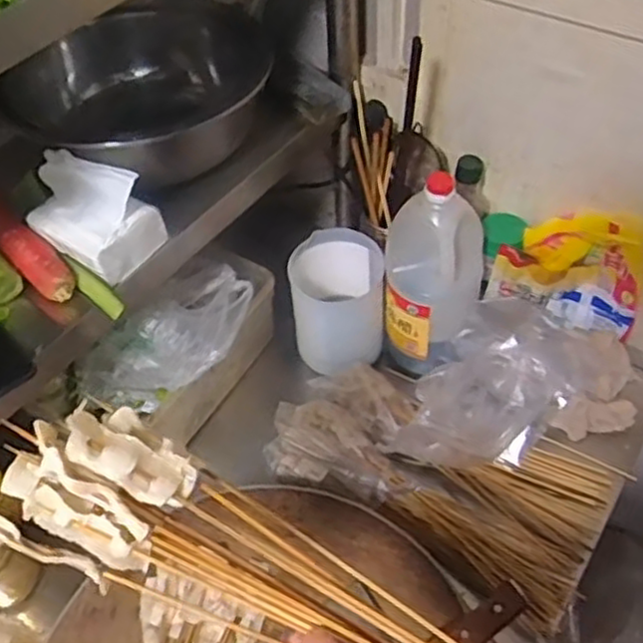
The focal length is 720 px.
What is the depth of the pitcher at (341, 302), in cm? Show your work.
Edges: (335, 227), (335, 376)
Real span ~ 19.3 cm
Apparent span = 376 - 227 = 149 px
Distance from the camera = focal length * real span / apparent span = 720 * 19.3 / 149 = 93.3 cm
